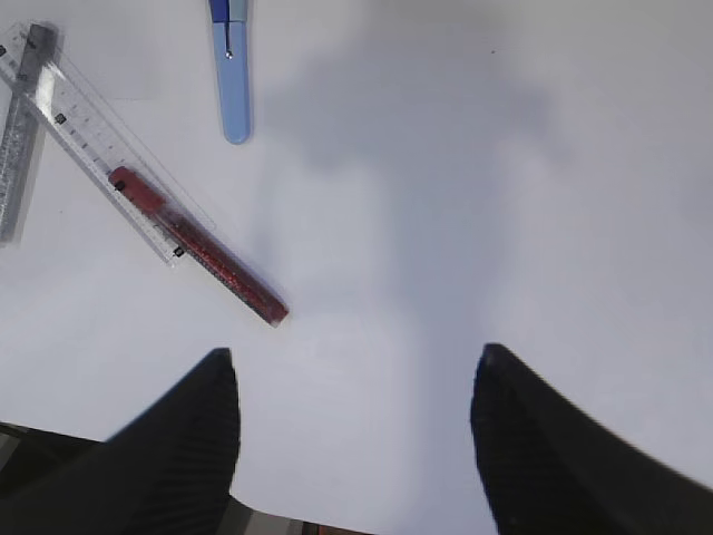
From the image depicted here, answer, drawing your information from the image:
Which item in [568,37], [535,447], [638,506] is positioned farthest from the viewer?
[568,37]

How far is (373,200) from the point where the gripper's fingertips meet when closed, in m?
0.21

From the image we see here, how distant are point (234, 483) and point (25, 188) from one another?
0.22 meters

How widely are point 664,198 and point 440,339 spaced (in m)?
0.16

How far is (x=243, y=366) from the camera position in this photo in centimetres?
33.8

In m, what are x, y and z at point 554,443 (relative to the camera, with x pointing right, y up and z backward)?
(0.029, -0.029, -0.080)

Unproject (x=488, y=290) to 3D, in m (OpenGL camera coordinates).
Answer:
(0.079, -0.027, -0.333)

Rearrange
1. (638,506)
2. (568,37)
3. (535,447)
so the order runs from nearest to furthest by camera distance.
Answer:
(638,506)
(535,447)
(568,37)

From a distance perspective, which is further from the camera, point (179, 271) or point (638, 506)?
point (179, 271)

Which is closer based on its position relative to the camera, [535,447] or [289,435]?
[535,447]

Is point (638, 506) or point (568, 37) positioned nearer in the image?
point (638, 506)

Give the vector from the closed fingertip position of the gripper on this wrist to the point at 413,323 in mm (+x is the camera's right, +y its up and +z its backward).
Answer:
(35, -22, -214)

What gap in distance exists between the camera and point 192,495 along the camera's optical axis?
88 mm

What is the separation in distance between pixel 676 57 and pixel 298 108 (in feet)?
0.73

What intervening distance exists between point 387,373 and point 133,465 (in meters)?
0.27

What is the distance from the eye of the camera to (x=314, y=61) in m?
0.32

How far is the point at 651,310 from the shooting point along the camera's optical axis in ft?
1.09

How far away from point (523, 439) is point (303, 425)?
0.881 feet

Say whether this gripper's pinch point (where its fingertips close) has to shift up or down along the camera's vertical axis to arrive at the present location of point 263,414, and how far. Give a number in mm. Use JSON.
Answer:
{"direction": "down", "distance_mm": 79}

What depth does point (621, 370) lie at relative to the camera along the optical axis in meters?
0.34

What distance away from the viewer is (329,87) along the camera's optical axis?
0.32 m

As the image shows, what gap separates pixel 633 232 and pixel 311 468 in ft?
0.80

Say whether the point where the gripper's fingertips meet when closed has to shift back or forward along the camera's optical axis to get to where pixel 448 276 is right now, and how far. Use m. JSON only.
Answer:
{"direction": "forward", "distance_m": 0.211}

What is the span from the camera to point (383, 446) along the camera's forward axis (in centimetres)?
34.1

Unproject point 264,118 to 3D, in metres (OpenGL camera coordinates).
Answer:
(-0.056, 0.076, -0.326)

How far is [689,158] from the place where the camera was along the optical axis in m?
0.33

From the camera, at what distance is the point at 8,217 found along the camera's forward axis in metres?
0.33
